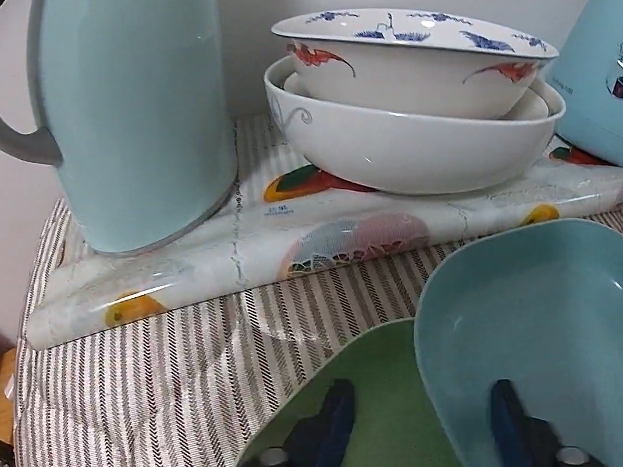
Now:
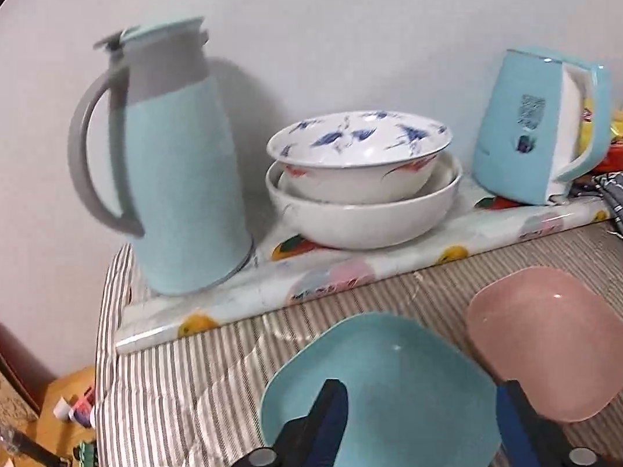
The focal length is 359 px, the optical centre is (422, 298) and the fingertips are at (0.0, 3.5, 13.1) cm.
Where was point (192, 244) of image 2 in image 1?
[140, 174]
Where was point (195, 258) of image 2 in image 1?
[145, 195]
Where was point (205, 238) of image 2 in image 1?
[162, 165]
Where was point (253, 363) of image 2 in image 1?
[221, 379]
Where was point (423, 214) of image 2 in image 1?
[517, 147]
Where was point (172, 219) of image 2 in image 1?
[109, 135]
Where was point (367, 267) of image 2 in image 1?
[417, 223]
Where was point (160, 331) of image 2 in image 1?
[84, 314]
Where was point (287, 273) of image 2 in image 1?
[285, 225]
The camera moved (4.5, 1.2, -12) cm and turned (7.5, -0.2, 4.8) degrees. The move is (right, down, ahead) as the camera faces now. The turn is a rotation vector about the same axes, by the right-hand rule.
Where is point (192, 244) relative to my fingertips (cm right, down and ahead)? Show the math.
In image 1: (140, 174)
Lens distortion: too large to triangulate
Estimated depth ≈ 25.9 cm
Right of the camera ≈ -19.7 cm
Down from the camera ≈ -4.6 cm
From the fingertips = (right, down, depth) - fingertips = (-19.7, -4.6, 25.9) - (0.0, 3.5, 13.1) = (-19.7, -8.1, 12.8) cm
Between the fingers? no
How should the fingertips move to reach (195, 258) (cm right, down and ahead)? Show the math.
In image 1: (145, 195)
Lens distortion: too large to triangulate
Estimated depth ≈ 26.8 cm
Right of the camera ≈ -19.9 cm
Down from the camera ≈ -3.5 cm
From the fingertips = (right, down, depth) - fingertips = (-19.9, -3.5, 26.8) - (0.0, 3.5, 13.1) = (-19.9, -7.0, 13.7) cm
Between the fingers? no
